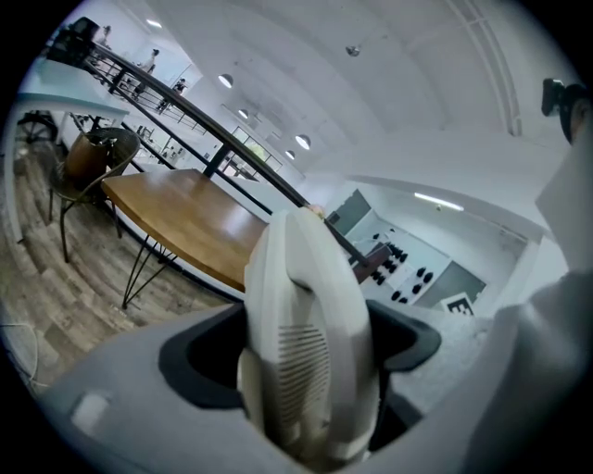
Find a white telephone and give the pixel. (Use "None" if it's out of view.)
[306, 287]

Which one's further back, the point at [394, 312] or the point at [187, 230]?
The point at [187, 230] is the farther one.

